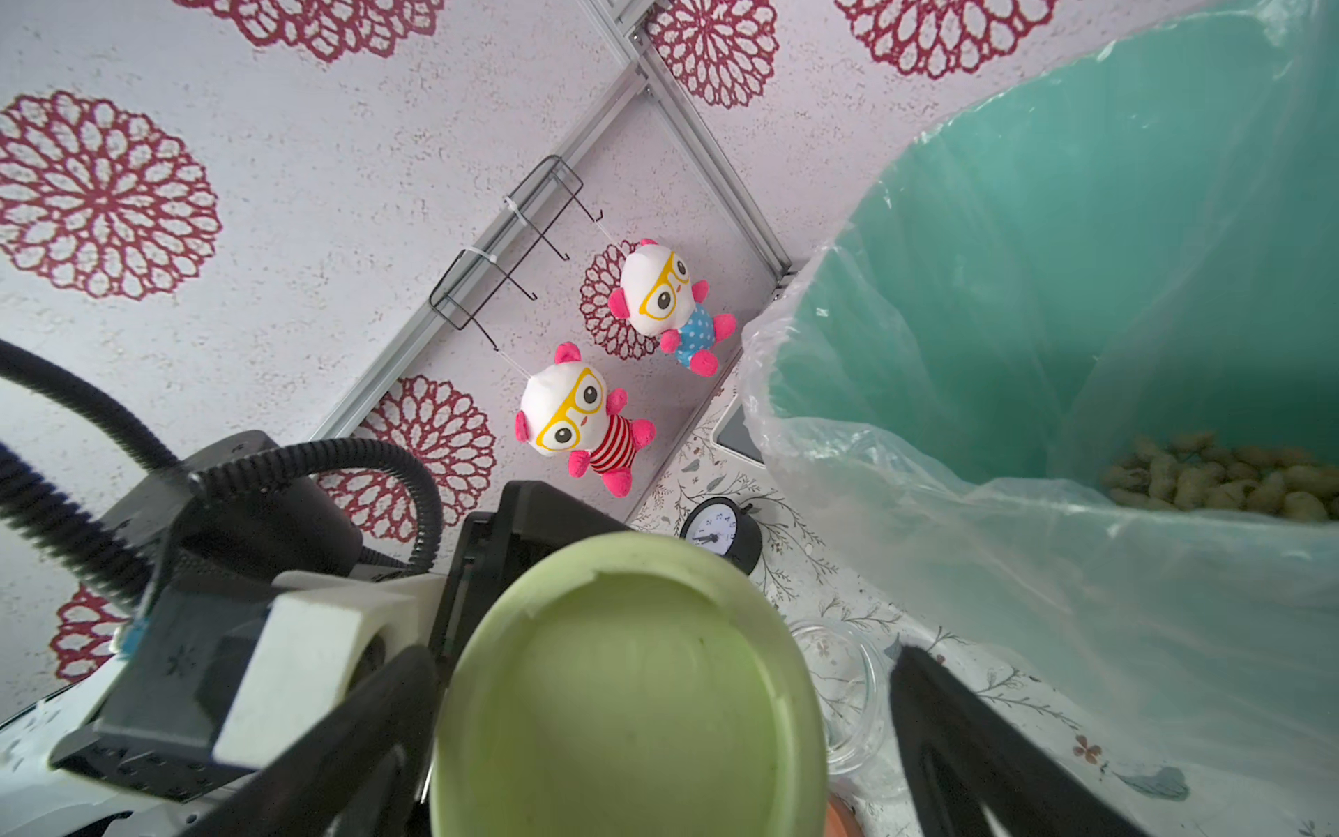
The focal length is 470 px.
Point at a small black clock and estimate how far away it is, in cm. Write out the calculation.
Pixel: (722, 530)
Edges: (693, 510), (761, 547)
Span in pixels = √((761 − 693)² + (547 − 510)²) = 77 px
True span ≈ 8.7 cm
Distance = focal length × true span ÷ span in pixels = 470 × 8.7 ÷ 77 = 53.1 cm
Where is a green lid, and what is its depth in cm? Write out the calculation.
Pixel: (630, 710)
Edges: (451, 684), (810, 684)
Span in pixels = 810 − 451 = 359 px
True span ≈ 6.7 cm
Distance = focal length × true span ÷ span in pixels = 470 × 6.7 ÷ 359 = 8.8 cm
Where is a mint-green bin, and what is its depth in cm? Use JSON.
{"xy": [1071, 286], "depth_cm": 27.1}
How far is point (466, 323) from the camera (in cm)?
59.7
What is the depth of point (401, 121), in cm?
55.0
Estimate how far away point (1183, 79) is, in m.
0.195
